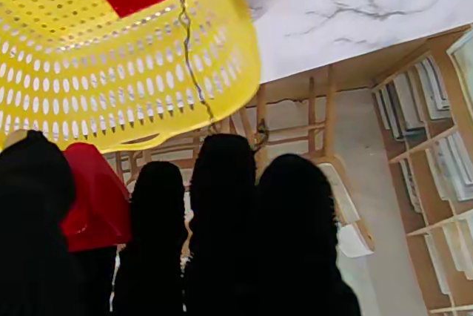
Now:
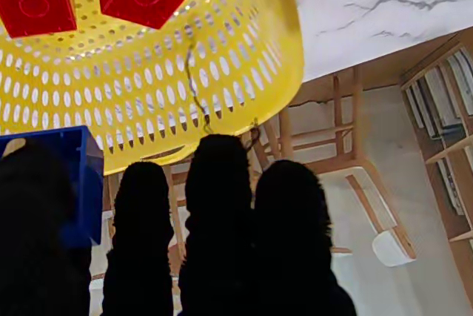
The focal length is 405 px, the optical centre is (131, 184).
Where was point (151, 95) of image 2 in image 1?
[132, 86]
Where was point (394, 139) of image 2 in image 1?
[362, 138]
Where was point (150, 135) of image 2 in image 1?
[130, 123]
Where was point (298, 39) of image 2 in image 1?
[253, 42]
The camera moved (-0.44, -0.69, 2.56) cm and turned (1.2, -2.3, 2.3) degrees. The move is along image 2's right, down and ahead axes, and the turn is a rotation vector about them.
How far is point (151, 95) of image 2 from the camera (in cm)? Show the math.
Same point in image 1: (132, 86)
Lens distortion: small
With the camera's turn undone = (132, 86) rotated by (-1.2, 2.3, -2.3) degrees = (144, 95)
Shift in x = 144 - 151 = -7 px, too small to triangulate
Depth ~ 23.5 cm
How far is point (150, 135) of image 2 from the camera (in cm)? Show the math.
Same point in image 1: (130, 123)
Lens distortion: small
With the camera's turn undone = (130, 123) rotated by (-1.2, 2.3, -2.3) degrees = (144, 131)
Shift in x = 144 - 150 = -6 px, too small to triangulate
Depth ~ 23.6 cm
